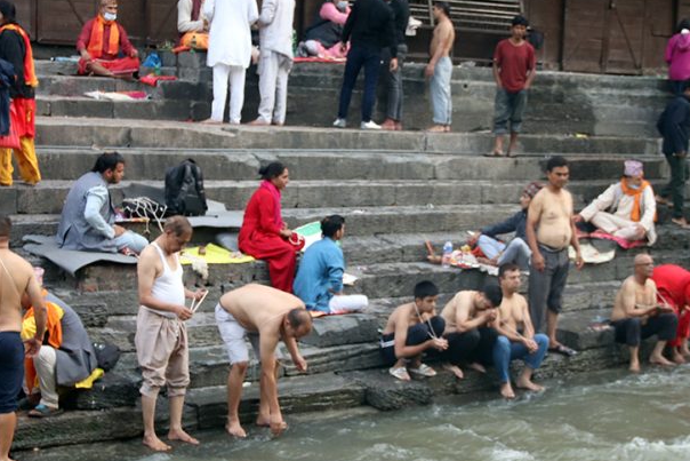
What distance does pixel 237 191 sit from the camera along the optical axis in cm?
1138

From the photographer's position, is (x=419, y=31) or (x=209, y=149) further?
(x=419, y=31)

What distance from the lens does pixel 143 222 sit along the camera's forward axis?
10267 millimetres

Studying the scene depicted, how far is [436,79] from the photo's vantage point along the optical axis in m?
14.4

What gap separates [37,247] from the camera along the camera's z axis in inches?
379

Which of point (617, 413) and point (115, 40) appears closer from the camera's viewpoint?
point (617, 413)

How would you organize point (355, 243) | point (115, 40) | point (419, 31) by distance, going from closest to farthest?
1. point (355, 243)
2. point (115, 40)
3. point (419, 31)

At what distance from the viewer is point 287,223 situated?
36.8 ft

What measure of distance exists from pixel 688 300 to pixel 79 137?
19.3ft

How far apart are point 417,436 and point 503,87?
5860mm

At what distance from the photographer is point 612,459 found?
847 centimetres

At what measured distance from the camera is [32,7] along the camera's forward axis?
14856 mm

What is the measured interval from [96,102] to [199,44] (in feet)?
5.40

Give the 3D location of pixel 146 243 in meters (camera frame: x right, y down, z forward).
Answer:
(-1.58, 0.10, 9.76)

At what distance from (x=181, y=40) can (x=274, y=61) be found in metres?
2.64

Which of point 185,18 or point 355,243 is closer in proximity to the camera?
point 355,243

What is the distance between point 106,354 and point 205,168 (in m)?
3.52

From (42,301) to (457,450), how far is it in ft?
10.0

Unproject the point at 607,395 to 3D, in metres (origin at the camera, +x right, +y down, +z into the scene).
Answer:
(2.20, 1.38, 10.24)

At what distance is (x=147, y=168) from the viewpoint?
11273 mm

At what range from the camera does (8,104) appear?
32.4 ft

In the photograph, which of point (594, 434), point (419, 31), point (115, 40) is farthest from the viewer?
point (419, 31)

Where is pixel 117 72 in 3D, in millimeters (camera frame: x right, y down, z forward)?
(-2580, -1782, 13967)
